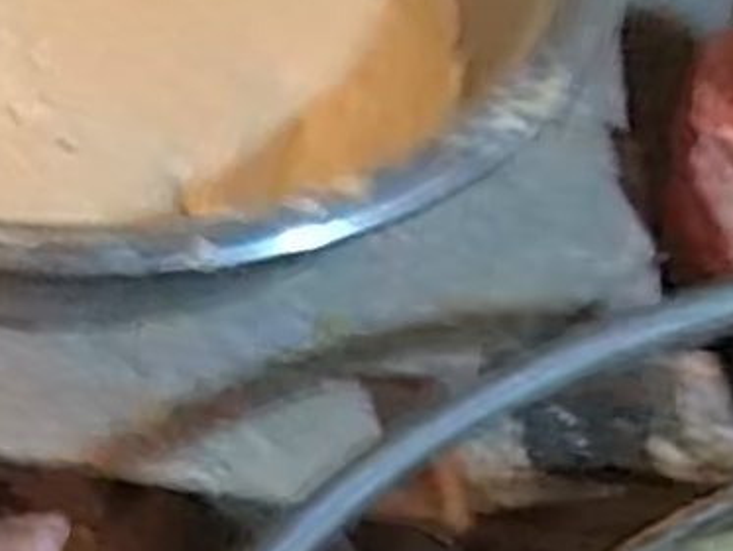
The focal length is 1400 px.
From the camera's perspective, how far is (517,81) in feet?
2.27

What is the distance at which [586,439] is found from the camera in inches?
29.41

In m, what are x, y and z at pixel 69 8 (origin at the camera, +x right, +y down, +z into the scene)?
(-0.189, -0.171, 0.881)

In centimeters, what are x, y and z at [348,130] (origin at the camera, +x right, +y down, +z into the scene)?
(-1.2, -8.7, 86.1)

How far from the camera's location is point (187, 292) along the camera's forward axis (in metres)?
0.80

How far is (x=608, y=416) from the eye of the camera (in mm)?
749

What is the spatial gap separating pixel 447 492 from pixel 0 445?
0.23 m

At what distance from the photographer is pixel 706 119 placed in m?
0.88

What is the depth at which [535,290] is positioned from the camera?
0.86 metres

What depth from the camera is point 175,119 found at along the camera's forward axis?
842 mm

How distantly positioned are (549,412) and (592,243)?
6.65 inches

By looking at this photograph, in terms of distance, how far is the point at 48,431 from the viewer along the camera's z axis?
2.453 feet

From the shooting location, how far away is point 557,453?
74.2cm

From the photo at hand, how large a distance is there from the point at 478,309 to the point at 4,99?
0.30 meters

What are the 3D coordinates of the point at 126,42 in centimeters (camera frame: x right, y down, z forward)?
(-15.1, -14.9, 88.2)
